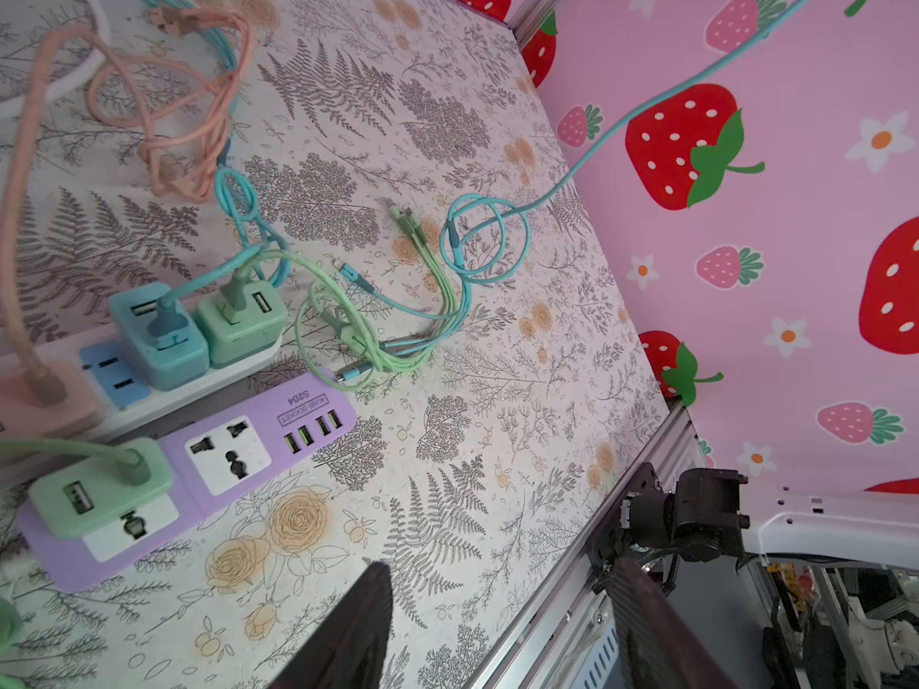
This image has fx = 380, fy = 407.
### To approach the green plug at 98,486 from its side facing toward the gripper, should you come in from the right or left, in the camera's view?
Right

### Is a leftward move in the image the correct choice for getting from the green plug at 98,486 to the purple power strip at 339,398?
No

